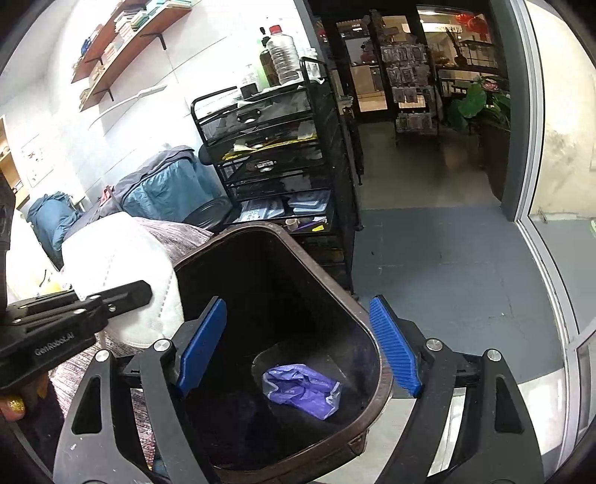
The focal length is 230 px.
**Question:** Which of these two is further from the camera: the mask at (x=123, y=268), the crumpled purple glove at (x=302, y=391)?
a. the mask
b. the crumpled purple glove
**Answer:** b. the crumpled purple glove

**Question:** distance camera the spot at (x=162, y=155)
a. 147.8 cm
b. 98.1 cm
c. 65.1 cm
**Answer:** b. 98.1 cm

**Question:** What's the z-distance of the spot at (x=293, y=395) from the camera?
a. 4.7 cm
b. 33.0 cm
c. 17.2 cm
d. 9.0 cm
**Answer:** b. 33.0 cm

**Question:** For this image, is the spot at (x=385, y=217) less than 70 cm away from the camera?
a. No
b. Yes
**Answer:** a. No

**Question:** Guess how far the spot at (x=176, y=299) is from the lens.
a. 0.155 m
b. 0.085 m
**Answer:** a. 0.155 m

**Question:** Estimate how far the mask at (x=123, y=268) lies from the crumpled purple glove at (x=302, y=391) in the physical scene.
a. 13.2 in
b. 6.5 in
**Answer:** a. 13.2 in

